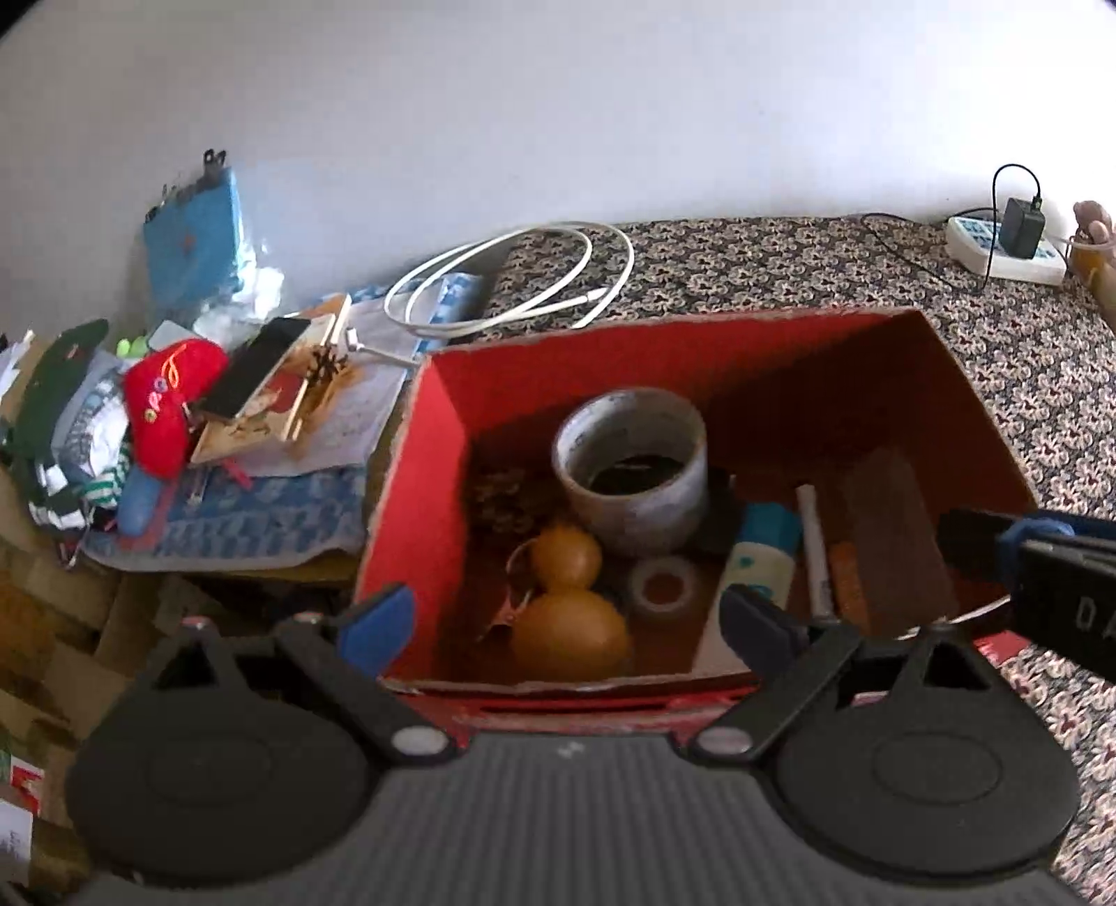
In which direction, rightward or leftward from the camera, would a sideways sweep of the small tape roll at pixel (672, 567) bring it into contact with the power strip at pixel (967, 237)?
rightward
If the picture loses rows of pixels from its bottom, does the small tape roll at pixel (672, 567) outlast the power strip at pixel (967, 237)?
no
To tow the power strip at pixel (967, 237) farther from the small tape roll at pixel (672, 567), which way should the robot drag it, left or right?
right
